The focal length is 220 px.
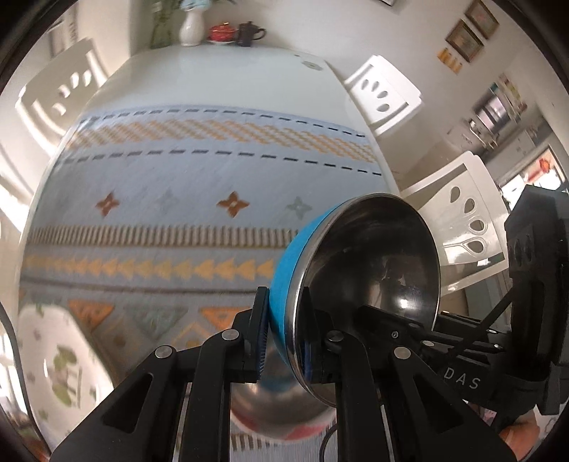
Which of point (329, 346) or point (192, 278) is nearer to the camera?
point (329, 346)

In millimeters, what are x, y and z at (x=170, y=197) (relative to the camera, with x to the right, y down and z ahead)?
(-161, -58, 284)

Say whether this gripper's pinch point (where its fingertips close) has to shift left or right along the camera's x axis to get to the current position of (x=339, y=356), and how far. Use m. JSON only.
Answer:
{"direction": "right", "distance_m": 0.020}

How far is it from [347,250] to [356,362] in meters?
0.101

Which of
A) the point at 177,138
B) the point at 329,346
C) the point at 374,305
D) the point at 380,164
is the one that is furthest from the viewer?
the point at 380,164

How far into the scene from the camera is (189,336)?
22.3 cm

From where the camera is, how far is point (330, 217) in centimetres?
10.7

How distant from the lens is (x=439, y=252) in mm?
552

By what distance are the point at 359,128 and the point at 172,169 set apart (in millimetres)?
465

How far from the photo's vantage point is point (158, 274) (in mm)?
240

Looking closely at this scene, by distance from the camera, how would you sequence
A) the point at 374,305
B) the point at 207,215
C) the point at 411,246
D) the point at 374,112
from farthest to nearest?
the point at 374,112, the point at 207,215, the point at 374,305, the point at 411,246

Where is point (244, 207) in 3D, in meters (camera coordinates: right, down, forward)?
(-0.054, -0.043, 0.312)

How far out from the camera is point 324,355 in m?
0.071

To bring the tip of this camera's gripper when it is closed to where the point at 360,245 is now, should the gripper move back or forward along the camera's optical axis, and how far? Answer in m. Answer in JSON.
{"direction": "forward", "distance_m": 0.023}

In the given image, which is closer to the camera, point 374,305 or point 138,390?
point 138,390

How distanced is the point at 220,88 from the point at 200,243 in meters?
0.399

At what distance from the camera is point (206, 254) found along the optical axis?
0.882 feet

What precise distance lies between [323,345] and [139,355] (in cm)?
24.1

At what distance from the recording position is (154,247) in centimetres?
25.1

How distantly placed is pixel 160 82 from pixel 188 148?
29.6 centimetres

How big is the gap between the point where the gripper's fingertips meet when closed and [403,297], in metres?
0.094

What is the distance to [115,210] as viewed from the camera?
0.249 meters

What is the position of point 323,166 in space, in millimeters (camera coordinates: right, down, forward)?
(77, -133, 394)

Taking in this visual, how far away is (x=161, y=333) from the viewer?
0.699ft

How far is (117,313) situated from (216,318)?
13.2cm

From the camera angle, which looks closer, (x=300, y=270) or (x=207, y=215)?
(x=300, y=270)

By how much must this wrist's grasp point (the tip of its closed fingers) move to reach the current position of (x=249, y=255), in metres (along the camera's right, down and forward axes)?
(-0.042, -0.011, 0.155)
